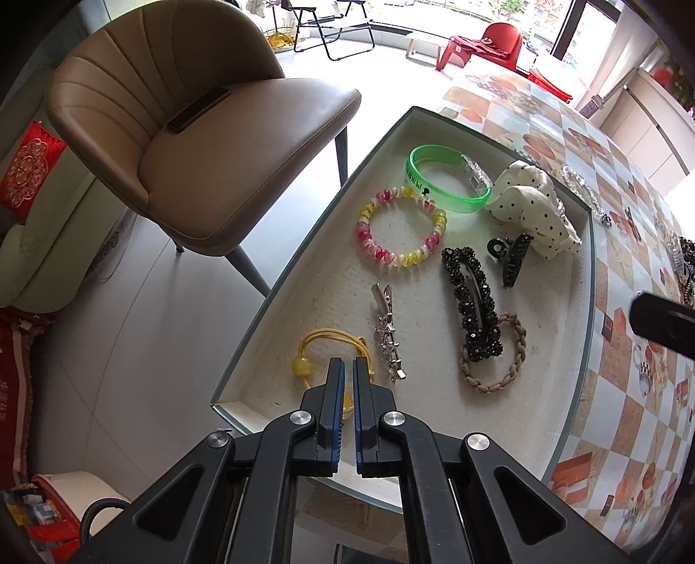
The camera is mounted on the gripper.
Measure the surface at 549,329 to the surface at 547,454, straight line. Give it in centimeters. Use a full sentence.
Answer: The segment joining the surface at 549,329 and the surface at 547,454 has a length of 9.8 centimeters.
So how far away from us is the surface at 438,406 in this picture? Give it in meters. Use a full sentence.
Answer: The distance between the lens and the surface at 438,406 is 0.154 meters.
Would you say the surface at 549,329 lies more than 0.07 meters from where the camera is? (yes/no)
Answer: yes
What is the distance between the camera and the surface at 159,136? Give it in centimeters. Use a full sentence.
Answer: The estimated depth of the surface at 159,136 from the camera is 42.2 centimeters.
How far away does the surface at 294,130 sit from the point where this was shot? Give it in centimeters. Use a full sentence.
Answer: Along the camera's viewing axis, the surface at 294,130 is 40.4 centimeters out.
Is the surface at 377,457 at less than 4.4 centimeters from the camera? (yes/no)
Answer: no
